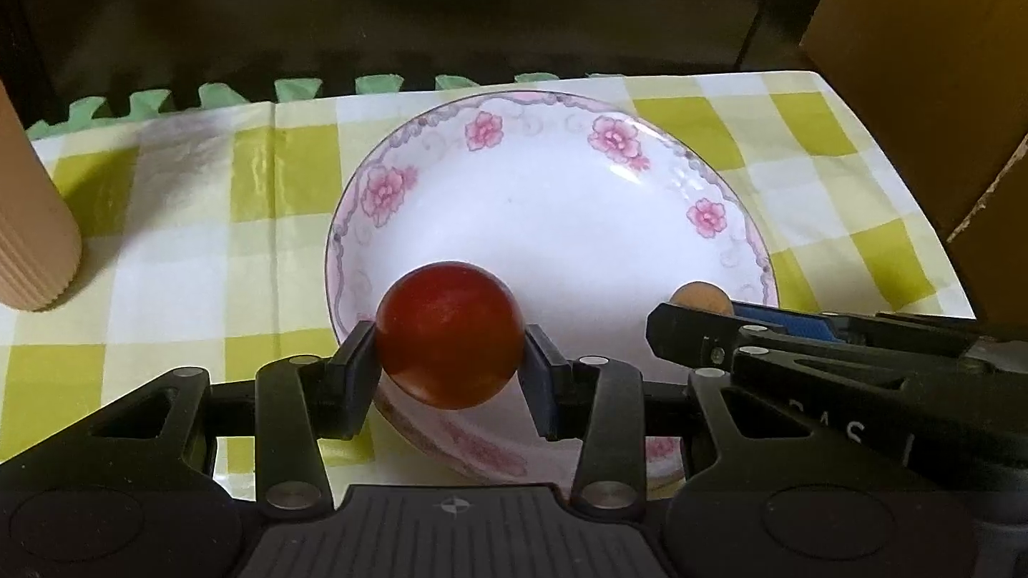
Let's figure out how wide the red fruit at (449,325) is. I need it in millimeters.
Looks like 37 mm.
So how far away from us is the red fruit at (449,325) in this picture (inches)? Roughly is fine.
5 in or so.
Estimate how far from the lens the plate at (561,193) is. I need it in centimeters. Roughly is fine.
Around 24 cm.
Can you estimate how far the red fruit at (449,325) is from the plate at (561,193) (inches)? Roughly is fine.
It comes to 5 in.
